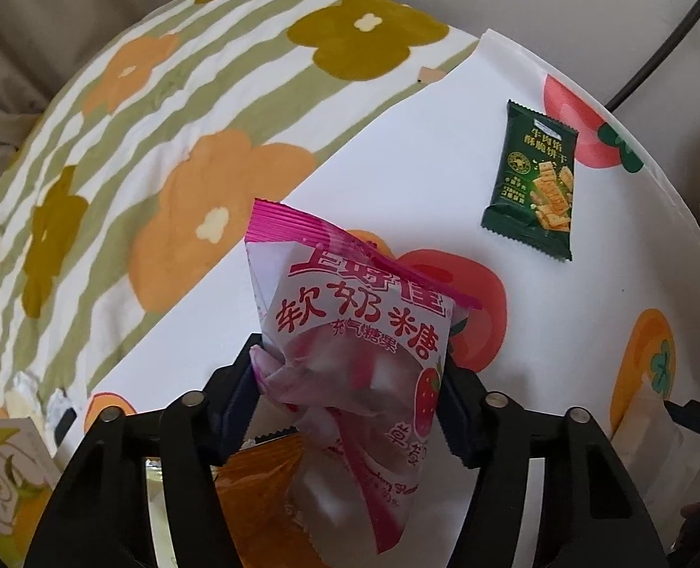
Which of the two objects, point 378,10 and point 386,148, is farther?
point 378,10

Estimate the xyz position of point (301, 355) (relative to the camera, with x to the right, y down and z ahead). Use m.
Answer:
(-0.014, 0.021, 0.086)

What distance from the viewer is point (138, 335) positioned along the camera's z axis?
30.2cm

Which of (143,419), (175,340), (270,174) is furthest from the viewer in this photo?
(270,174)

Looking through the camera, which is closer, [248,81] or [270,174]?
[270,174]

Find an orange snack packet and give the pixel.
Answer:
[268, 503]

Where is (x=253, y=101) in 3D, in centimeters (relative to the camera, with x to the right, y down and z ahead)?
(-14.8, -27.6, 38.2)

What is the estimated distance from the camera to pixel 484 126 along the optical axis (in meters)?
0.153

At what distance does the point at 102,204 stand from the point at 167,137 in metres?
0.152

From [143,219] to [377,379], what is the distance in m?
0.402

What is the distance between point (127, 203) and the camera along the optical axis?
342 mm

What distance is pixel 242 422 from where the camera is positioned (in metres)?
0.081

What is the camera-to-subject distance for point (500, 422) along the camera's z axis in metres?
0.066

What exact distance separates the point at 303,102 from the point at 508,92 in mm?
310

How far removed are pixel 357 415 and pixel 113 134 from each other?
2.034ft

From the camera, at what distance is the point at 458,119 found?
15.5 cm

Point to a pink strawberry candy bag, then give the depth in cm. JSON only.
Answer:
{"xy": [346, 308], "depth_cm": 8.6}

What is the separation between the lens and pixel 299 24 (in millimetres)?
419

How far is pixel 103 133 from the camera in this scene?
0.392 m
